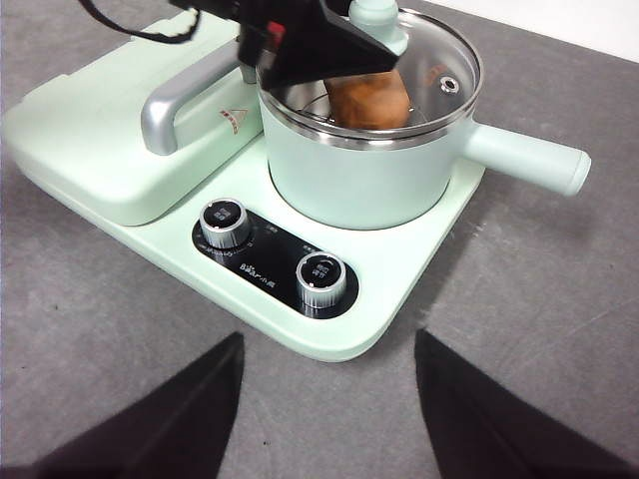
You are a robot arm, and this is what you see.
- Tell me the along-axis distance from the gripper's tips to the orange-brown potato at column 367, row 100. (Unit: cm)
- 22.4 cm from the fingertips.
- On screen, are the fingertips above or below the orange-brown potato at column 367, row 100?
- The fingertips appear below the orange-brown potato at column 367, row 100 in the photo.
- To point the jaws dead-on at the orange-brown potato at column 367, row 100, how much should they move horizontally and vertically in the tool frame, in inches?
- You'd move 1.1 in to the right and 1.9 in up.
